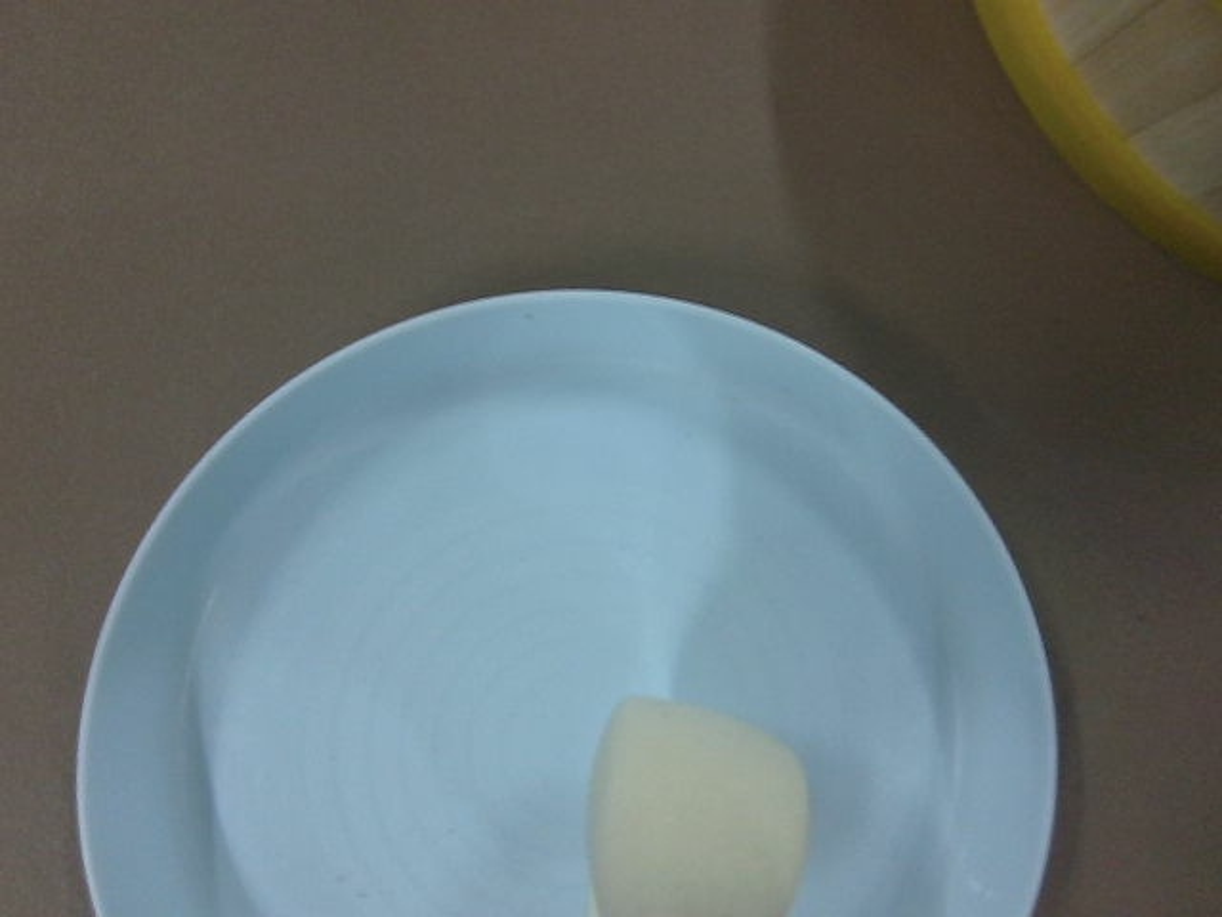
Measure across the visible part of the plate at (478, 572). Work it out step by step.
Actual size ≈ 17.1 cm
Edges: (113, 604), (1028, 604)
Size in the image = 1028 - 113 = 915 px
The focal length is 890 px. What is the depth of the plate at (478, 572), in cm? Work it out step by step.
Depth = focal length * actual size / size in the image = 890 * 17.1 / 915 = 16.6 cm
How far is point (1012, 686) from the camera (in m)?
0.175
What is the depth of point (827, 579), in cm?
18.5
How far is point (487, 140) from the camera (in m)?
0.184
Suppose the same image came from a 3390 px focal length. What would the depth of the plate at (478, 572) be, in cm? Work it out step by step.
Depth = focal length * actual size / size in the image = 3390 * 17.1 / 915 = 63.4 cm
